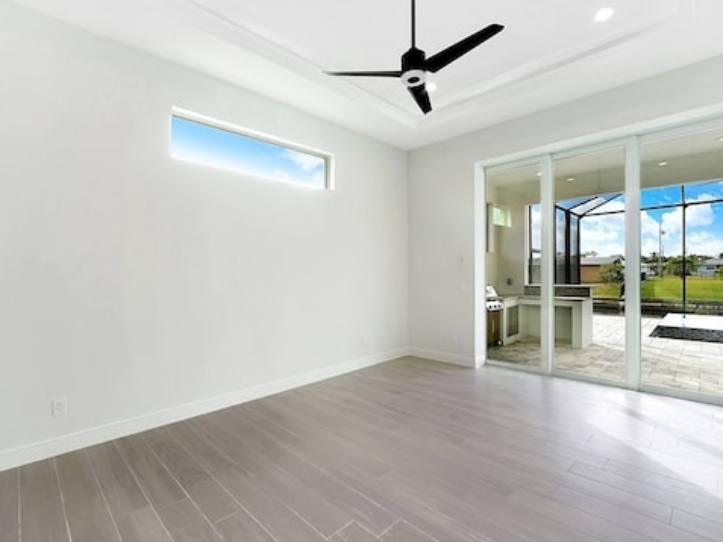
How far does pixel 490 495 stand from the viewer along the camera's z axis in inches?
83.1

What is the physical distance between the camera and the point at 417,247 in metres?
5.61

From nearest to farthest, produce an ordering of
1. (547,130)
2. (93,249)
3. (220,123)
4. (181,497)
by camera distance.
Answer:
1. (181,497)
2. (93,249)
3. (220,123)
4. (547,130)

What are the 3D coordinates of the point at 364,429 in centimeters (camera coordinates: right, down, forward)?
(1, 131, 298)

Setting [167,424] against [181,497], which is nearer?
[181,497]

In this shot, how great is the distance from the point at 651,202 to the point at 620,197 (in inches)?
10.5

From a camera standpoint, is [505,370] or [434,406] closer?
[434,406]

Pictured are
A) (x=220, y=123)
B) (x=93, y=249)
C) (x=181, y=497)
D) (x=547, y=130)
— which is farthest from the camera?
(x=547, y=130)

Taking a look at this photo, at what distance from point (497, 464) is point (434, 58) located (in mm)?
2690

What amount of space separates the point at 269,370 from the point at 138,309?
57.8 inches

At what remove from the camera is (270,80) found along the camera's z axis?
3.49m

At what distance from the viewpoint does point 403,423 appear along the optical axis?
3123 millimetres

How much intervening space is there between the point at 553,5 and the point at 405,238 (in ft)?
10.8

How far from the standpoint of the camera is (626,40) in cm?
326

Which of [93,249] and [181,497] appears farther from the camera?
[93,249]

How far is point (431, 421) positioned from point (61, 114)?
3755 mm

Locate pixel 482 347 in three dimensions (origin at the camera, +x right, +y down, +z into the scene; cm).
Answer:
(165, 107, 512)

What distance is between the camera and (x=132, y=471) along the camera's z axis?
2.24m

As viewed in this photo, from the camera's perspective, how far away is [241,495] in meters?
2.03

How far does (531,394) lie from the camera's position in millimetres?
3892

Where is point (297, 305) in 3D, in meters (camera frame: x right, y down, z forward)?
(-0.75, 0.40, 4.10)

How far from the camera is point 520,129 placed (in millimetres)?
4552

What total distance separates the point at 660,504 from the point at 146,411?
350 cm
